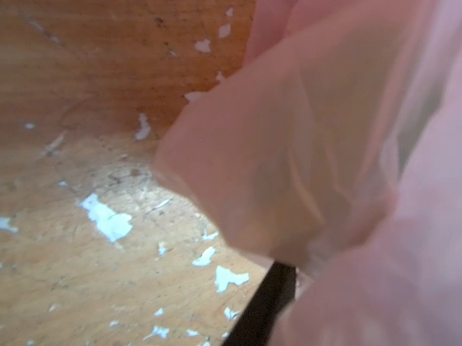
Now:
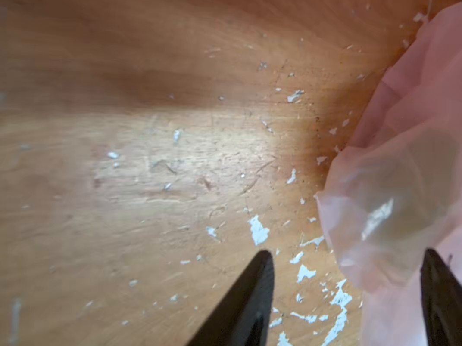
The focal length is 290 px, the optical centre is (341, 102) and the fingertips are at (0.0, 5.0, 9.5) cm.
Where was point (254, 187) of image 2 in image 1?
[64, 147]
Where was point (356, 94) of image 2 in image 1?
out of view
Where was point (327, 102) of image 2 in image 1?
out of view
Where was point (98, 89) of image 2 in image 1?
out of view
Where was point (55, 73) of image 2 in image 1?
out of view
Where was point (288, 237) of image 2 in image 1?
[176, 226]
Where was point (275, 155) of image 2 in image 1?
[89, 89]
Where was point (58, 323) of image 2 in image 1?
out of view
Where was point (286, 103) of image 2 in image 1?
out of view
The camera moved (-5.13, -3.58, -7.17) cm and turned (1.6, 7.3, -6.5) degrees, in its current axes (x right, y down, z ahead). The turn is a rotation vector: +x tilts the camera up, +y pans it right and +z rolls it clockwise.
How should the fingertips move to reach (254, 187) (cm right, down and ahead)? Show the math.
Match in image 1: (64, 147)
Lens distortion: small
With the camera's turn undone = (64, 147) rotated by (-1.6, -7.3, 6.5) degrees = (-23, 124)
Parallax in x = -23 − 254 = -277 px
Pixels from centre = -23 − 341 = -364 px
Depth = (focal length × move right − pixels from centre × move ahead) ÷ parallax = (290 × (-5.13) − (-364) × (-7.17)) ÷ (-277) = (-1487.7 − 2609.88) ÷ (-277) = -4097.58 ÷ (-277) = 14.8 cm
Right of the camera ≈ -4.4 cm
Down from the camera ≈ 4.1 cm
From the fingertips = (right, down, depth) − fingertips = (-4.4, 4.1, 14.8) − (0.0, 5.0, 9.5) = (-4.4, -0.9, 5.3) cm
Between the fingers? no
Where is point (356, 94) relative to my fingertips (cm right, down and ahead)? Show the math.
Match in image 1: out of view, so can't triangulate
Depth ≈ 16.1 cm
Right of the camera = (x − centre x) × depth ÷ focal length = (356 − 341) × 16.1 ÷ 290 = 0.8 cm
Down from the camera = (y − centre y) × depth ÷ focal length = (94 − 102) × 16.1 ÷ 290 = -0.4 cm
From the fingertips = (right, down, depth) − fingertips = (0.8, -0.4, 16.1) − (0.0, 5.0, 9.5) = (0.8, -5.4, 6.6) cm
Between the fingers? no
